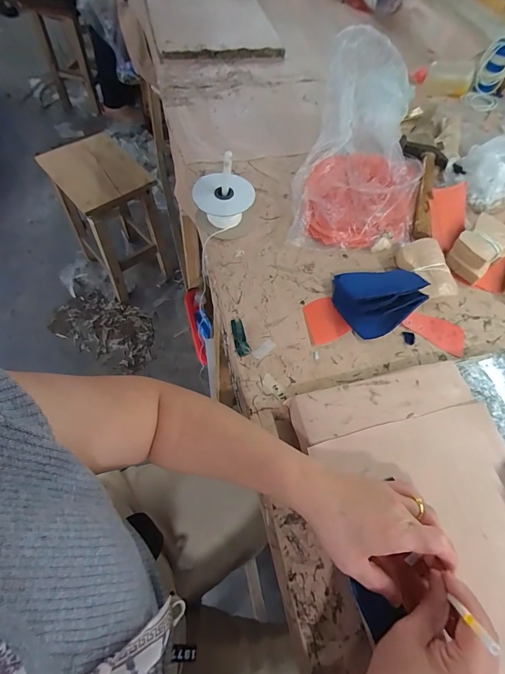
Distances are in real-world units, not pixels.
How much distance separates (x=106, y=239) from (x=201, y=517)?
93.7 centimetres

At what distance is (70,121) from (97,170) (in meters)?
0.965

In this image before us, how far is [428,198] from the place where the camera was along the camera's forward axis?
1.991 feet

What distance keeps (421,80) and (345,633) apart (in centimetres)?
103.9

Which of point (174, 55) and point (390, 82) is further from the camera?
point (174, 55)

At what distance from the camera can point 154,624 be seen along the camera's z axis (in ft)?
0.955

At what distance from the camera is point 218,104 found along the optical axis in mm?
748

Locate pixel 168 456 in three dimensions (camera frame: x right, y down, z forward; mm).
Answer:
(-87, 124, 376)

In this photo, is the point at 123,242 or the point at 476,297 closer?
the point at 476,297

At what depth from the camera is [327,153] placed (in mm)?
619

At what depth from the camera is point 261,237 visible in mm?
573

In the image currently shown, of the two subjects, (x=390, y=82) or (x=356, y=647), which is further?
(x=390, y=82)

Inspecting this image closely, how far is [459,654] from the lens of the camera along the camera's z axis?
25.1 cm

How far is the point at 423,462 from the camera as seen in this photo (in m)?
0.390

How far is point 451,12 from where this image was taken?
994mm

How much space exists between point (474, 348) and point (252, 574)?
70.5 cm

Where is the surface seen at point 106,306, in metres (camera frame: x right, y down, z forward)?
(-0.539, -0.112, 1.339)

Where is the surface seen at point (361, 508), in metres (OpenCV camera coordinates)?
(0.096, 0.150, 0.317)

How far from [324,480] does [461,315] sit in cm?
34.0

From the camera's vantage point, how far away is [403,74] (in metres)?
0.600

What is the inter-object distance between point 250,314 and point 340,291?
131mm

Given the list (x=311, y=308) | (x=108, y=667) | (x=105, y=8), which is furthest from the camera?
(x=105, y=8)

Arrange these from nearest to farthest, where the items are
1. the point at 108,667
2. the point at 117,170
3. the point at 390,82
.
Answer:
the point at 108,667, the point at 390,82, the point at 117,170
